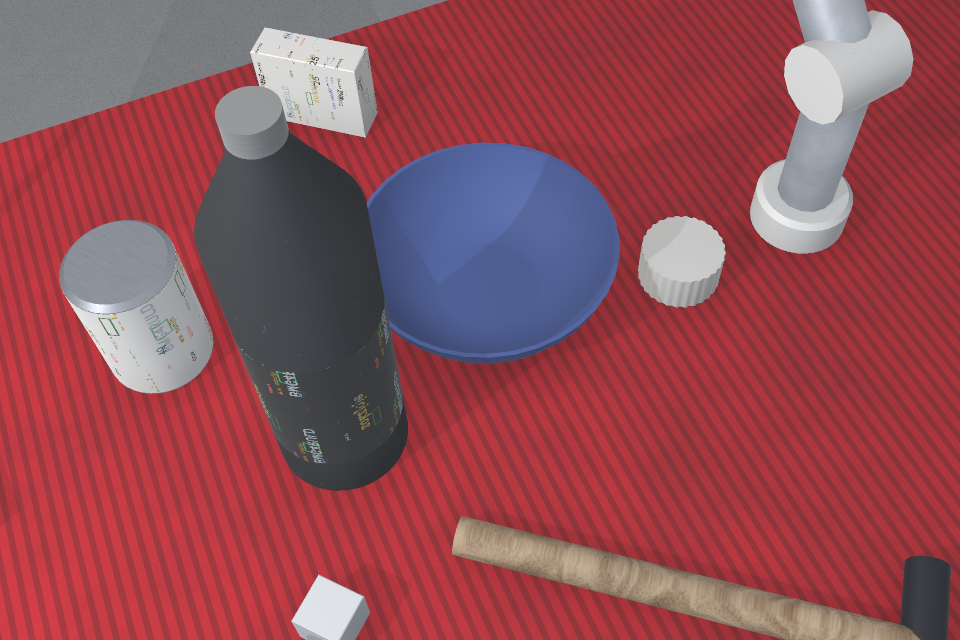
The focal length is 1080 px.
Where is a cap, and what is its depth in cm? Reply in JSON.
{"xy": [681, 261], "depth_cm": 77.2}
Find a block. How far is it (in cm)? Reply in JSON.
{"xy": [330, 612], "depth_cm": 64.1}
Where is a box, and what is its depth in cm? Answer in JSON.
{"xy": [317, 80], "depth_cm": 84.8}
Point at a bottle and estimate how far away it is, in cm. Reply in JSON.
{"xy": [302, 295], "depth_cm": 53.0}
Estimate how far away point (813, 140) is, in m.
0.73
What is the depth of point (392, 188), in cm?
79.4
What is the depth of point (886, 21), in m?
0.68
